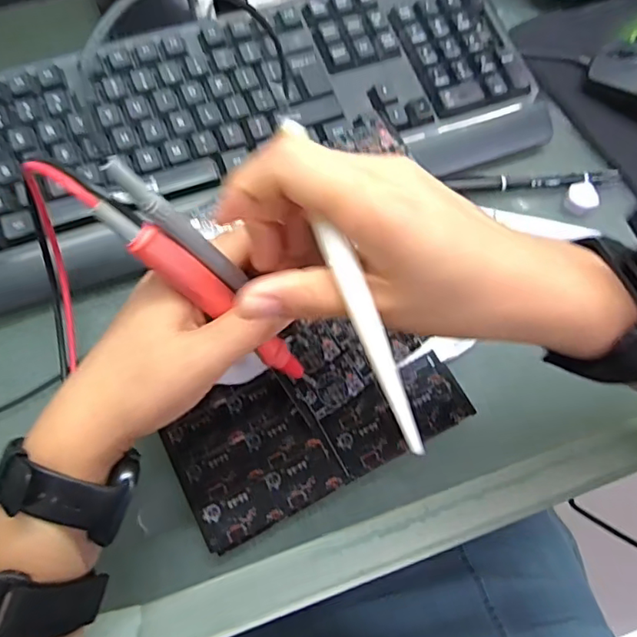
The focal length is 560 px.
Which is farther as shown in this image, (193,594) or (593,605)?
(593,605)

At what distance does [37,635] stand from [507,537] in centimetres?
45.8

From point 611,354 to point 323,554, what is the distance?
7.16 inches

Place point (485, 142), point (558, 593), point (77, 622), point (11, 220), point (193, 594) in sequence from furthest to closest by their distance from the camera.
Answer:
point (558, 593) → point (485, 142) → point (11, 220) → point (193, 594) → point (77, 622)

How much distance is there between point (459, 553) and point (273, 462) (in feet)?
1.045

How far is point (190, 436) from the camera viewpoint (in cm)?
31.6

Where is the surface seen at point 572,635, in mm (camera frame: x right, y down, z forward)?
(223, 281, 514)

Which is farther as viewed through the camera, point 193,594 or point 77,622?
point 193,594

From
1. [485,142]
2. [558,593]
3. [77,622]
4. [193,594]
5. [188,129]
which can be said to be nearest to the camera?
[77,622]

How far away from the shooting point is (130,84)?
368mm

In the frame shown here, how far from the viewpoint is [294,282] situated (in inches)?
8.57

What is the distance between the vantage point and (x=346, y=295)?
21.7 centimetres

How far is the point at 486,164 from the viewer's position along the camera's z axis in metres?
0.420

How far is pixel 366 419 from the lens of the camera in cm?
32.9

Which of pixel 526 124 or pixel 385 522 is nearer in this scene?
pixel 385 522

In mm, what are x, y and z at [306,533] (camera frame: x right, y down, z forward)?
(-8, 121, 314)

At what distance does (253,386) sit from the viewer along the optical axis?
0.330 m

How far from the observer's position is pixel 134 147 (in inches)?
14.03

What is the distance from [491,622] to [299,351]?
0.354 meters

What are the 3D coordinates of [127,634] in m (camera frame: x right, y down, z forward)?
(-0.100, 0.165, 0.286)

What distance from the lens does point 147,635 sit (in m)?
0.290

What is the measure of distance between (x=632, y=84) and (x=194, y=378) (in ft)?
1.313

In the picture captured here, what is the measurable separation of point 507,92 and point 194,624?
1.310ft
